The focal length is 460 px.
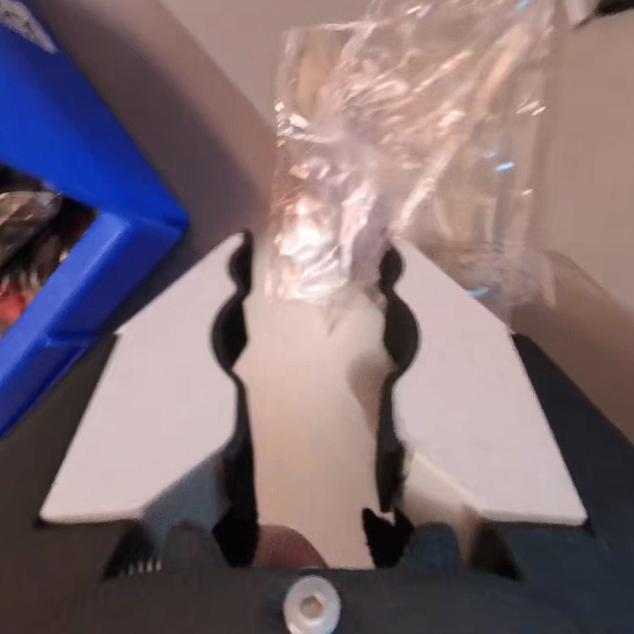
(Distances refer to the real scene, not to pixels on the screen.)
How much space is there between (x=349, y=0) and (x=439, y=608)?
19.6cm

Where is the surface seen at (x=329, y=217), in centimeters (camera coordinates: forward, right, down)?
(17.8, 0.5, -4.0)

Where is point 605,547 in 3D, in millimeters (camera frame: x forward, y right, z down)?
(61, 36, 28)

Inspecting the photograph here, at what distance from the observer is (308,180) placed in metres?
0.181

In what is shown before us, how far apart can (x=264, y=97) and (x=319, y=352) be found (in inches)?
4.29

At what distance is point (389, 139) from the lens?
0.547ft

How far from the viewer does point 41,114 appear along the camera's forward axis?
0.504 ft

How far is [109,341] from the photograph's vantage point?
91mm

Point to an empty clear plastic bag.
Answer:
(409, 139)

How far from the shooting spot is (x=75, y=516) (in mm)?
64

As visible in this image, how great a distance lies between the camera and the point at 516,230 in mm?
151

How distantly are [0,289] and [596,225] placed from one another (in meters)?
0.227

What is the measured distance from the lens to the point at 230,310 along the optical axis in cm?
10.1

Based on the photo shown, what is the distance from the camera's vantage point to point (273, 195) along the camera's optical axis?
18.8cm

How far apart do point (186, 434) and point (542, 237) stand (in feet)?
0.415
